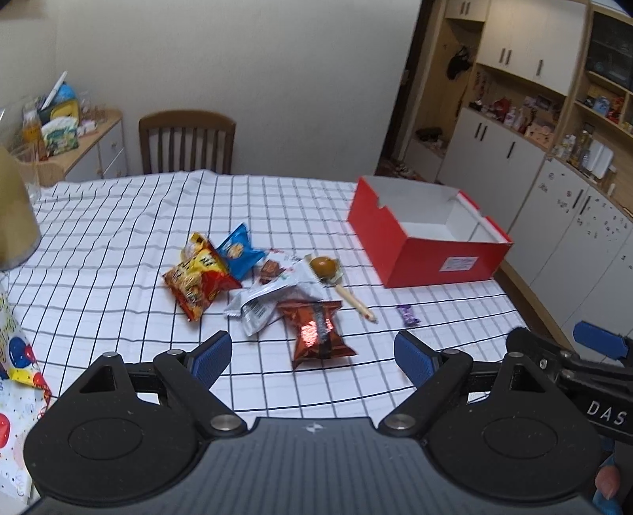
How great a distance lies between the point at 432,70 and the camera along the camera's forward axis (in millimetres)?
2448

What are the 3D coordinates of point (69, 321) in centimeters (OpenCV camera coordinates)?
(-35.1, 8.1, 31.2)

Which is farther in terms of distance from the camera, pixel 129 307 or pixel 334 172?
pixel 334 172

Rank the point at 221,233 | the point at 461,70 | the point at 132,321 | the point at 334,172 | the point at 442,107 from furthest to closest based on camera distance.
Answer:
the point at 442,107, the point at 461,70, the point at 334,172, the point at 221,233, the point at 132,321

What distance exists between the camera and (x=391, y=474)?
1.71 inches

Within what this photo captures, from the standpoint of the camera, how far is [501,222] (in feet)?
6.445

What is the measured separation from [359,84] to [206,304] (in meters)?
1.264

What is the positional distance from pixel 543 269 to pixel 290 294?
2.042 metres

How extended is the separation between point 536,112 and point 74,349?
293.6cm

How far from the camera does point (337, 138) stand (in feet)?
4.497

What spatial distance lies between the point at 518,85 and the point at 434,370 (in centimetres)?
293.0

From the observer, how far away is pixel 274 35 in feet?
3.129

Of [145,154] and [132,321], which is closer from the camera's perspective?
[132,321]

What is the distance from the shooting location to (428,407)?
6.5 centimetres

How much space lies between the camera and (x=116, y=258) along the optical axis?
0.421 metres

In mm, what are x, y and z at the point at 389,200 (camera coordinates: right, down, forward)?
(164, -139, 621)

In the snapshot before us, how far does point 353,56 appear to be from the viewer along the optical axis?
1095 millimetres

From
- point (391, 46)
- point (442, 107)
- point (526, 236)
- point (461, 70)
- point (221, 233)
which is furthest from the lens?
point (442, 107)

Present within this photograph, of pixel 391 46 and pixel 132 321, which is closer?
pixel 132 321

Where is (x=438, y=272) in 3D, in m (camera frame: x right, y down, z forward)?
(0.222, 0.014, 0.494)

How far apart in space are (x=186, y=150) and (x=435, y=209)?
1071 millimetres

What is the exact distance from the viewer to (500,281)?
6.111 feet

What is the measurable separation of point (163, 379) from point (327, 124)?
142.1 centimetres
